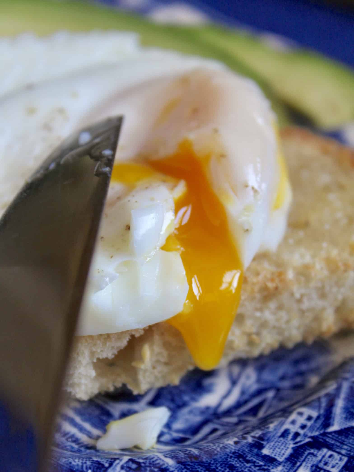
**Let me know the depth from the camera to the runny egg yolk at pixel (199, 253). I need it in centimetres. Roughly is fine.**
Roughly 13 cm.

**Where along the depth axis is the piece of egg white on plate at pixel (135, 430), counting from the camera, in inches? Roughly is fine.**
5 in from the camera.

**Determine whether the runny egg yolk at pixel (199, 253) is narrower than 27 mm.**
Yep

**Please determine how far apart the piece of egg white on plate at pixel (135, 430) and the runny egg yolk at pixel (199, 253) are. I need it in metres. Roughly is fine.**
Somewhere around 0.03 m.

